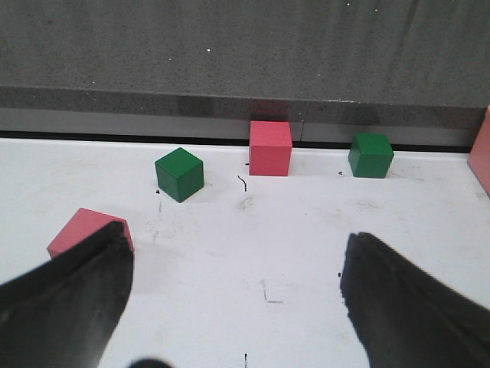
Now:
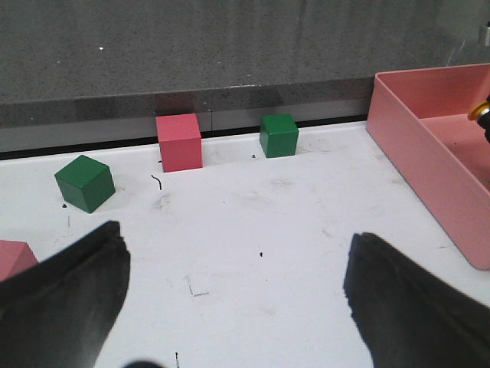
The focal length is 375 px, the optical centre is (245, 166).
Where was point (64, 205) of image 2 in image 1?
[158, 191]
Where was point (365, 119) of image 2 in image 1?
[468, 152]
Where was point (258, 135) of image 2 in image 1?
[348, 152]
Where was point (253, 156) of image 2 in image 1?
[340, 172]
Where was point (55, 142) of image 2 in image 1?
[156, 132]
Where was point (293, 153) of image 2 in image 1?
[383, 176]
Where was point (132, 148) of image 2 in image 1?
[223, 147]
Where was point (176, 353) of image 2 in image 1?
[245, 355]
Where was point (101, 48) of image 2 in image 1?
[208, 50]
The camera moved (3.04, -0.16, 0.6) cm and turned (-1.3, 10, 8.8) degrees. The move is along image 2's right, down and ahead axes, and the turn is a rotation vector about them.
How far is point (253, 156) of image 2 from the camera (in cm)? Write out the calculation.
In image 1: (340, 172)
Lens distortion: small
With the camera's turn undone = (340, 172) rotated by (1.3, -10, -8.8) degrees = (272, 154)
Disparity in x = 272 - 253 = 19 px
Pixels from centre = 272 - 245 = 27 px
Depth = (focal length * move right - pixels from centre * move ahead) / disparity = (375 * 3.04 - 27 * 0.6) / 19 = (1140 - 16.2) / 19 = 1123.8 / 19 = 59.1 cm
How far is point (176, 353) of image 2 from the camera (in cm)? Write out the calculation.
In image 1: (245, 355)
Lens distortion: small
With the camera's turn undone = (245, 355) rotated by (1.3, -10, -8.8) degrees = (208, 349)
Disparity in x = 208 - 176 = 32 px
Pixels from centre = 208 - 245 = -37 px
Depth = (focal length * move right - pixels from centre * move ahead) / disparity = (375 * 3.04 - (-37) * 0.6) / 32 = (1140 - (-22.2)) / 32 = 1162.2 / 32 = 36.3 cm
